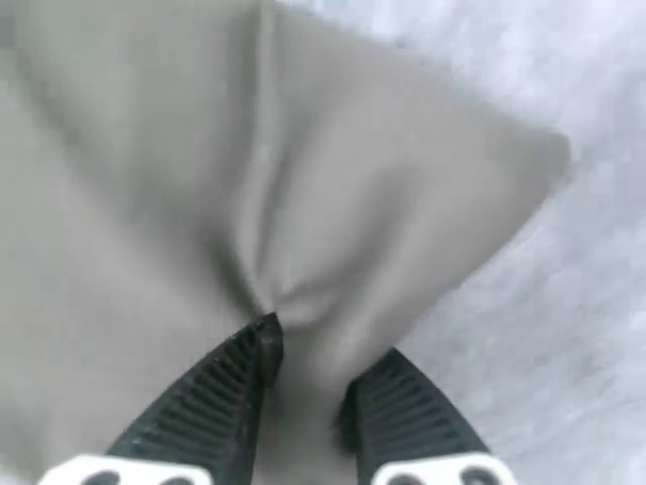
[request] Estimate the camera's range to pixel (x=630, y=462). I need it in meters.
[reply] From the lens, pixel (x=630, y=462) is about 0.190 m away.
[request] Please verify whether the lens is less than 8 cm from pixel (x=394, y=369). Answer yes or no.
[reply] no
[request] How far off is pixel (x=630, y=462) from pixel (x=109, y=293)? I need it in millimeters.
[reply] The distance of pixel (x=109, y=293) from pixel (x=630, y=462) is about 213 mm.
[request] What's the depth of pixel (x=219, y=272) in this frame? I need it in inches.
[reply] From where the picture was taken, pixel (x=219, y=272) is about 5.3 in away.
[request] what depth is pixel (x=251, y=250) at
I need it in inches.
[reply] Along the camera's viewing axis, pixel (x=251, y=250) is 5.1 in out.
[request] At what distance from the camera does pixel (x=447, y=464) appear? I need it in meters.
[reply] The depth of pixel (x=447, y=464) is 0.075 m.
